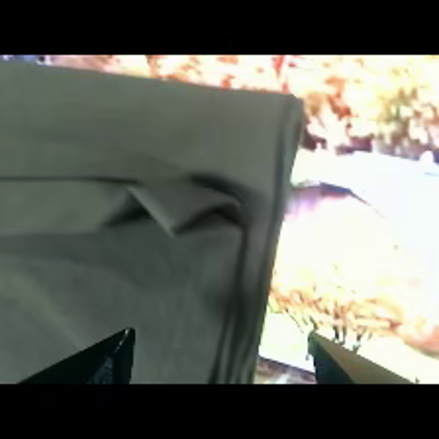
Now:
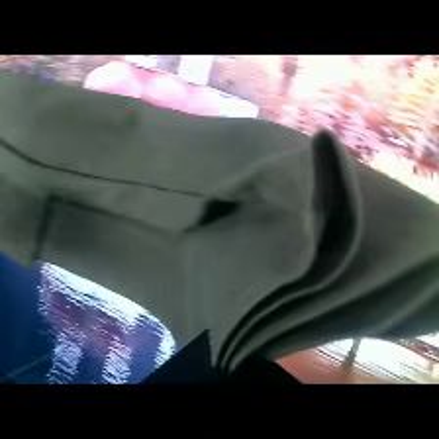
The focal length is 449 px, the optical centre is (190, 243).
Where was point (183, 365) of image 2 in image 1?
on the gripper
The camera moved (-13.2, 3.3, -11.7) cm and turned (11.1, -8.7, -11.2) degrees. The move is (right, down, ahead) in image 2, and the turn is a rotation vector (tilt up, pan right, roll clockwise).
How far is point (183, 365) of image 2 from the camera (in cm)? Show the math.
In image 1: it moves with the camera, so can't triangulate
Depth by eye ≈ 12.5 cm
